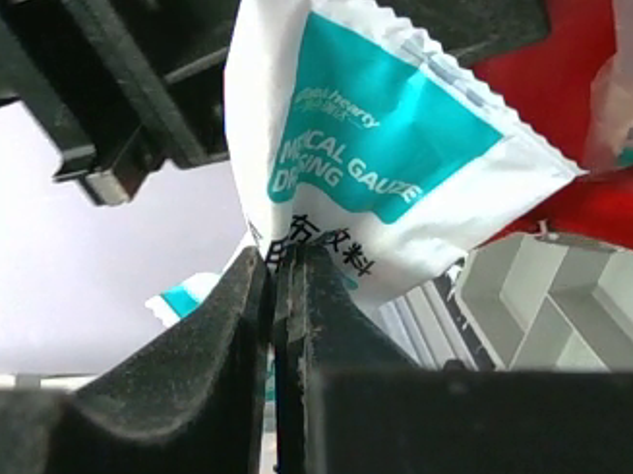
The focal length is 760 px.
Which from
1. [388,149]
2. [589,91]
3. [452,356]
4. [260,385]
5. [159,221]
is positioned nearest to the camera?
[260,385]

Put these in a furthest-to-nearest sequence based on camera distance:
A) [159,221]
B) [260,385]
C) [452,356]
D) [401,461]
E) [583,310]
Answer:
[159,221] > [452,356] > [583,310] > [260,385] > [401,461]

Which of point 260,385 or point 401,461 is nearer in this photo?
point 401,461

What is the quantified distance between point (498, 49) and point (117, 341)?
722 millimetres

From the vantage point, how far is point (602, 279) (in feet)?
1.521

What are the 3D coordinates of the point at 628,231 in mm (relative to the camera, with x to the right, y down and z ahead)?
(66, -1, 162)

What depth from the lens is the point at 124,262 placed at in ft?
2.471

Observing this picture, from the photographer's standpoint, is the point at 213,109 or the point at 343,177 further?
the point at 213,109

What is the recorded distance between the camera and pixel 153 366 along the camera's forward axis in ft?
0.277

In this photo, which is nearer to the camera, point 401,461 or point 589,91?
point 401,461

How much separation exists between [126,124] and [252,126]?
5.5cm

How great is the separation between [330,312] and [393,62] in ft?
0.142

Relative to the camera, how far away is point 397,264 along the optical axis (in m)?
0.136

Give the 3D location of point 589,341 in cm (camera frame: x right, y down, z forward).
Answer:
(16.0, 6.1, 45.2)

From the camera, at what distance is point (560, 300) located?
47.7 centimetres

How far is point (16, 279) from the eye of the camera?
73.5 cm

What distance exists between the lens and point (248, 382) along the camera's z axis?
8.0 cm

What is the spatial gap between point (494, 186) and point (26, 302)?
2.314 ft

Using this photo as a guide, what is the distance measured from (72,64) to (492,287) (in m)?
0.448

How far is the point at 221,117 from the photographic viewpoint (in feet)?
0.556

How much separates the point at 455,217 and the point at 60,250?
0.652 m

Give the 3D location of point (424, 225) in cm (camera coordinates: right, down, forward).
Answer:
(1.9, -0.2, 13.1)

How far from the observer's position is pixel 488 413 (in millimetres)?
34
